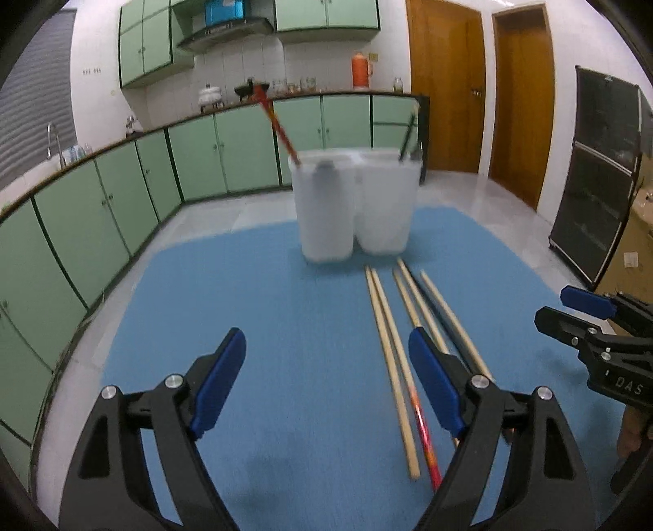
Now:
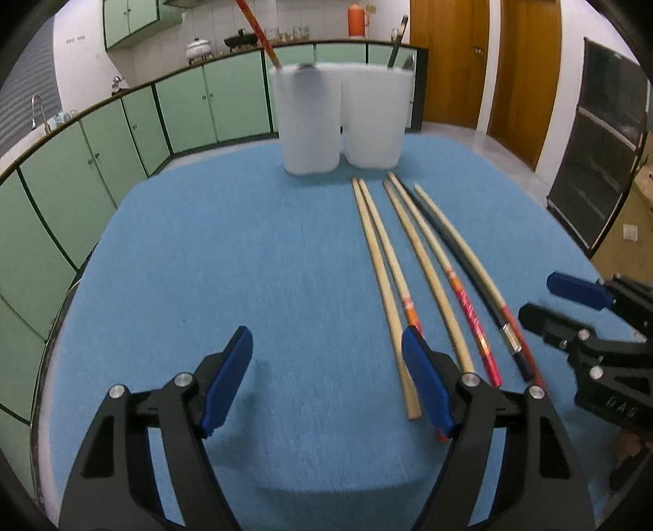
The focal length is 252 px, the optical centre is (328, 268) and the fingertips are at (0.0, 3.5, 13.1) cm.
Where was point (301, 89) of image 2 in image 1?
[319, 187]
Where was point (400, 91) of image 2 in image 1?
[409, 183]
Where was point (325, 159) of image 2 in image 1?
[340, 249]
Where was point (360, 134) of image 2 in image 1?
[372, 223]
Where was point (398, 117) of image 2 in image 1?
[408, 207]
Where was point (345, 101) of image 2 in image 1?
[358, 194]
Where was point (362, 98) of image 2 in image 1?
[374, 191]
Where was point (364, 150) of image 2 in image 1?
[376, 238]
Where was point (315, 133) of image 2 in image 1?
[331, 226]
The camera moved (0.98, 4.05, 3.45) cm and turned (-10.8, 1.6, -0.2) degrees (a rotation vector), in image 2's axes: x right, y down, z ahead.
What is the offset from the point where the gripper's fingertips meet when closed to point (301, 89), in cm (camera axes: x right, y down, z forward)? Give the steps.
Same point in image 1: (319, 187)
Lens distortion: too large to triangulate
Depth ≈ 19.3 cm
Right of the camera ≈ -2.5 cm
Down from the camera ≈ -16.9 cm
Offset = (right, down, depth) - fingertips = (-2.5, -16.9, 19.3) - (0.0, 3.5, 13.1) = (-2.5, -20.4, 6.2) cm
If I closed now, would that point be between the fingertips? no
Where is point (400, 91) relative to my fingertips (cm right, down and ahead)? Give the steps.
Same point in image 1: (409, 183)
Lens distortion: too large to triangulate
Depth ≈ 20.5 cm
Right of the camera ≈ 7.5 cm
Down from the camera ≈ -18.3 cm
Offset = (right, down, depth) - fingertips = (7.5, -18.3, 20.5) - (0.0, 3.5, 13.1) = (7.5, -21.8, 7.4) cm
If I closed now, would that point be between the fingertips? no
